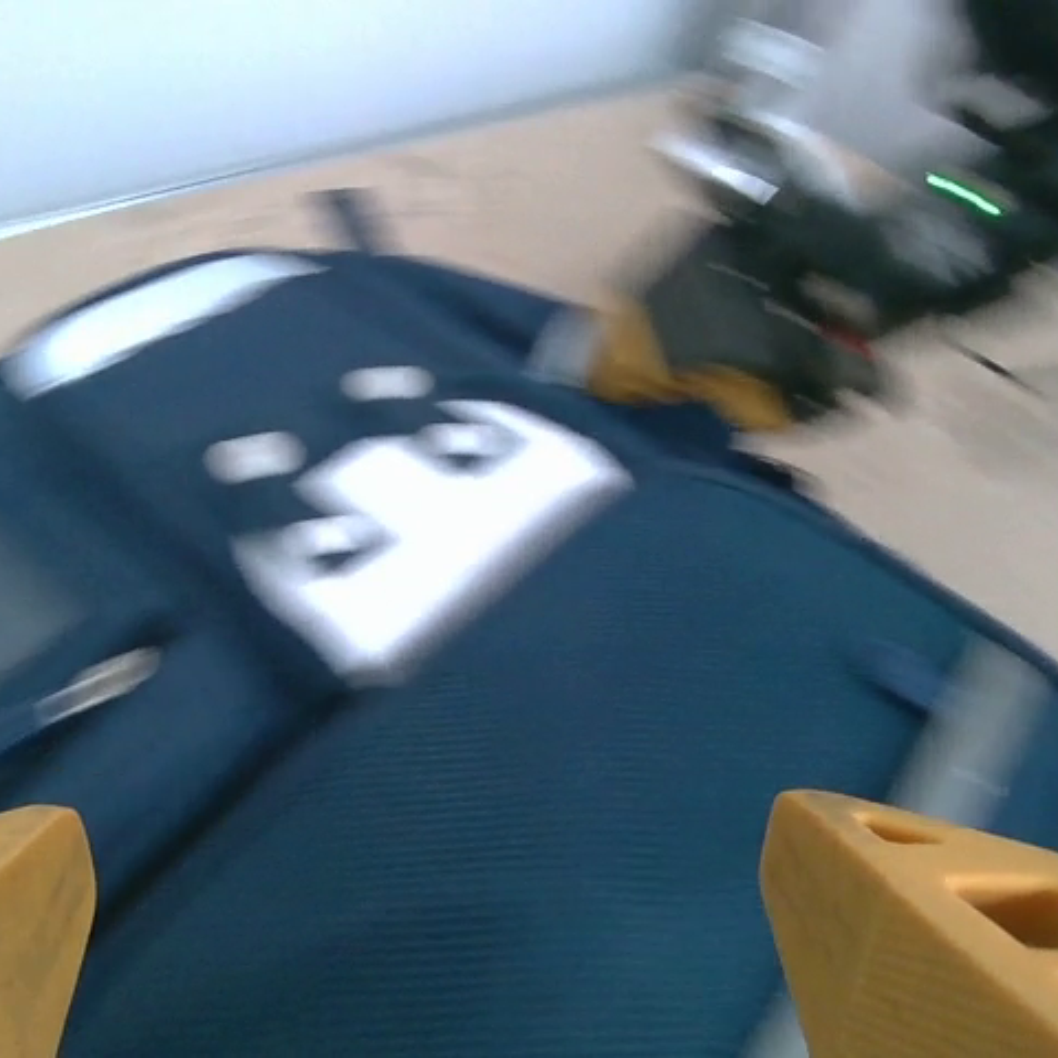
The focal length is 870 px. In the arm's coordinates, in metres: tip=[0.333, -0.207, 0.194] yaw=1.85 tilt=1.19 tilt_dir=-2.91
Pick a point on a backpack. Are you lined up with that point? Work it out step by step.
Backpack: pixel (378, 552)
Where the gripper would land if lowered straight down: (372, 1037)
Gap right in the picture ≈ -0.003 m
Gap up in the picture ≈ 0.120 m
Picture right, in the arm's axes = (cos(yaw), sin(yaw)) = (cos(1.85), sin(1.85)) = (-0.276, 0.961)
Picture up, in the arm's axes = (-sin(yaw), cos(yaw)) = (-0.961, -0.276)
Move = gap right * picture right + gap up * picture up = -0.003 * (-0.276, 0.961) + 0.120 * (-0.961, -0.276) = (-0.114, -0.036) m
Target = tip + move = (0.333, -0.207) + (-0.114, -0.036) = (0.219, -0.243) m
Distance to move = sqrt((-0.114)^2 + (-0.036)^2) = 0.120 m
Lined up (within 0.02 m)? 0.120 >= 0.02, so no
